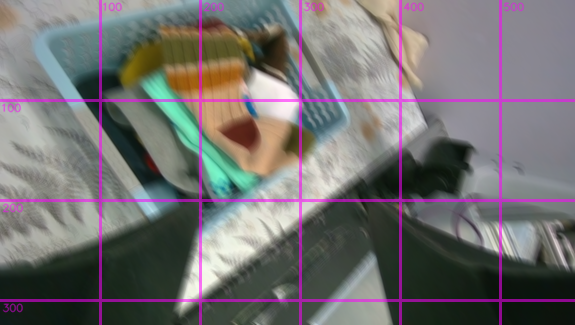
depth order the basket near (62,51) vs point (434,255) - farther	the basket near (62,51)
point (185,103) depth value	27.3 cm
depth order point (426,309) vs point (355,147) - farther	point (355,147)
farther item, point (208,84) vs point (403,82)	point (403,82)
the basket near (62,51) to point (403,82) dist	66.0 cm
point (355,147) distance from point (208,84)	34.2 cm
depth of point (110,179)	30.3 cm
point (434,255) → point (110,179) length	31.9 cm
